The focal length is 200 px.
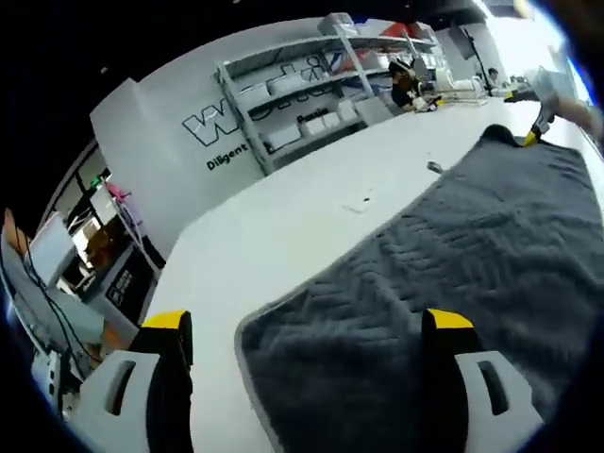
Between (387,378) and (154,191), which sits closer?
(387,378)

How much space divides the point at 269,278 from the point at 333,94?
2975 mm

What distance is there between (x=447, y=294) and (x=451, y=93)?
1.287 metres

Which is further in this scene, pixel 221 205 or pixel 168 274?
pixel 221 205

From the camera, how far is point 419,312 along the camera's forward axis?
0.128 m

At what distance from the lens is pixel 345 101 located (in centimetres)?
218.7

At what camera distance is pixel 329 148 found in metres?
0.793

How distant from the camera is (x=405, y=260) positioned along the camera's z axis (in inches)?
7.05

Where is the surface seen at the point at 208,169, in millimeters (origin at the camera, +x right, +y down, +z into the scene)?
(-1168, -686, 2132)

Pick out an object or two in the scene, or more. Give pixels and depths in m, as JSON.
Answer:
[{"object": "lettered wall", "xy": [179, 131], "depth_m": 1.830}, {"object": "dark grey towel", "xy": [454, 255], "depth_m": 0.152}]

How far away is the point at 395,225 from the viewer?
9.12 inches

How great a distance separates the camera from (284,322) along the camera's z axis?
17.4cm

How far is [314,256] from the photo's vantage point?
0.256 meters

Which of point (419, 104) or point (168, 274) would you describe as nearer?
point (168, 274)

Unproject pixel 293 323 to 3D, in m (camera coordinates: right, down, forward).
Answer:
(-0.011, 0.089, 0.170)

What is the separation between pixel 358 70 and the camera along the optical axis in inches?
70.99

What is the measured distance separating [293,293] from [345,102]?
2635 millimetres

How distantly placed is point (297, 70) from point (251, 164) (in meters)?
1.515
